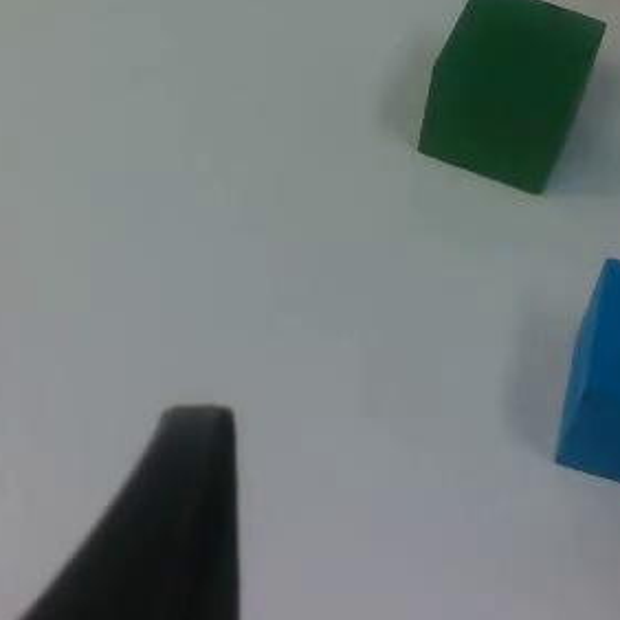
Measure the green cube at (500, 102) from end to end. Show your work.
Actual span: about 6.7 cm
Edge pixels: (475, 172), (537, 1)
Span in pixels = sqrt((537 - 475)^2 + (172 - 1)^2) = 182 px
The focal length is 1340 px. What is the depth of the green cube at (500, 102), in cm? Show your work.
Depth = focal length * actual span / span in pixels = 1340 * 6.7 / 182 = 49.3 cm
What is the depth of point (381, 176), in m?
0.50
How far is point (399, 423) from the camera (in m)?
0.44
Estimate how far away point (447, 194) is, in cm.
49.8
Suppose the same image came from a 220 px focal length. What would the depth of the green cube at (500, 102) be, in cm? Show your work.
Depth = focal length * actual span / span in pixels = 220 * 6.7 / 182 = 8.1 cm
